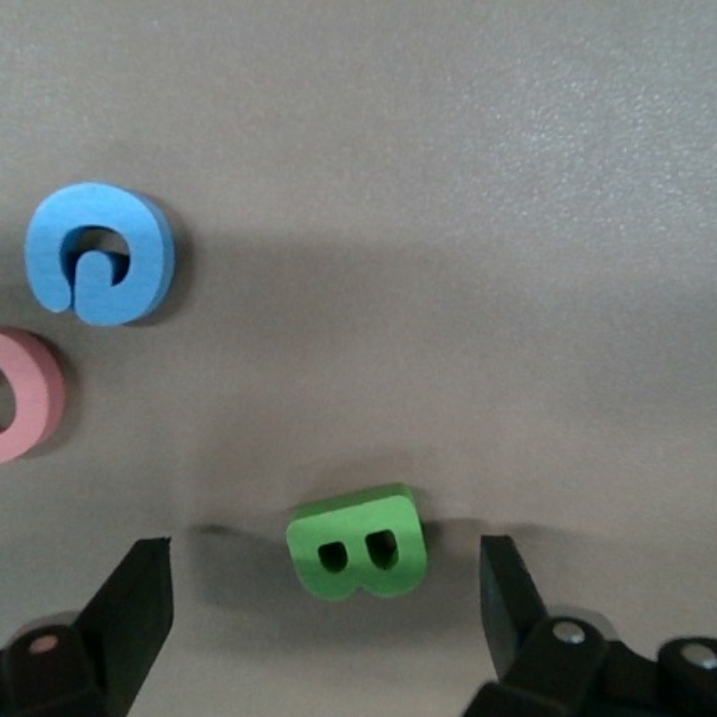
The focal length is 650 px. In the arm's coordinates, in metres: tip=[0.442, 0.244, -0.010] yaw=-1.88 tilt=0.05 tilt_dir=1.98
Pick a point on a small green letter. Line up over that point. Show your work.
Small green letter: at (350, 541)
Where the gripper would land: (324, 558)
Gap right in the image ~ 0.008 m
Gap up in the image ~ 0.011 m
Image right, in the arm's axes = (cos(yaw), sin(yaw)) = (cos(-1.88), sin(-1.88)) = (-0.304, -0.953)
Image up, in the arm's axes = (-sin(yaw), cos(yaw)) = (0.953, -0.304)
Move = gap right * image right + gap up * image up = 0.008 * (-0.304, -0.953) + 0.011 * (0.953, -0.304) = (0.008, -0.011) m
New position = tip + move = (0.442, 0.244) + (0.008, -0.011) = (0.450, 0.233) m
Length of the move = sqrt(0.008**2 + (-0.011)**2) = 0.014 m
Lined up already (within 0.02 m)? 0.014 < 0.02, so yes
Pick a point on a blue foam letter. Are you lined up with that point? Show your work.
Blue foam letter: at (108, 287)
Where the gripper would land: (324, 558)
Gap right in the image ~ -0.045 m
Gap up in the image ~ 0.071 m
Image right, in the arm's axes = (cos(yaw), sin(yaw)) = (cos(-1.88), sin(-1.88)) = (-0.304, -0.953)
Image up, in the arm's axes = (-sin(yaw), cos(yaw)) = (0.953, -0.304)
Move = gap right * image right + gap up * image up = -0.045 * (-0.304, -0.953) + 0.071 * (0.953, -0.304) = (0.081, 0.021) m
New position = tip + move = (0.442, 0.244) + (0.081, 0.021) = (0.523, 0.265) m
Length of the move = sqrt(0.081**2 + 0.021**2) = 0.084 m
Lined up (within 0.02 m)? 0.084 >= 0.02, so no
